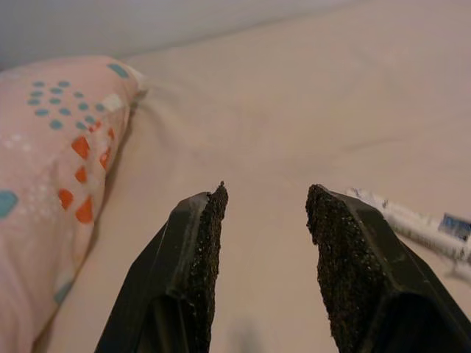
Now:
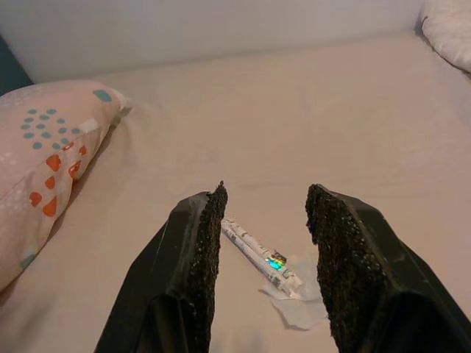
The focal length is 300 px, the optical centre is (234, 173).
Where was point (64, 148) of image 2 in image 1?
[90, 129]
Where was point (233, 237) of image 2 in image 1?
hidden
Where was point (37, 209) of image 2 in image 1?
[69, 213]
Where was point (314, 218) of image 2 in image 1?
on the gripper
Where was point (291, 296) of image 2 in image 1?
out of view
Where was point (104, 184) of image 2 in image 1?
[145, 177]
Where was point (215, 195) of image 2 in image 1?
on the gripper
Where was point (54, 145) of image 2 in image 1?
[78, 125]
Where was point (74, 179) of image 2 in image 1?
[106, 171]
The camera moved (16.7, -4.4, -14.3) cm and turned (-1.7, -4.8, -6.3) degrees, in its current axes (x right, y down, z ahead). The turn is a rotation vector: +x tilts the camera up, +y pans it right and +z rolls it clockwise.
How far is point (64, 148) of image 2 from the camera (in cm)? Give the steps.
In image 1: (90, 129)
Lens distortion: small
With the camera's turn undone = (90, 129) rotated by (1.7, 4.8, 6.3) degrees = (125, 108)
Shift in x = 125 − 64 = 61 px
Pixels from centre = 125 − 234 = -109 px
Depth = (focal length × move right − pixels from centre × move ahead) ÷ shift = (300 × 16.7 − (-109) × (-14.3)) ÷ 61 = (5010 − 1558.7) ÷ 61 = 3451.3 ÷ 61 = 56.6 cm
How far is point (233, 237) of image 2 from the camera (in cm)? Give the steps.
In image 1: hidden, so can't triangulate
Depth by eye ≈ 44.2 cm
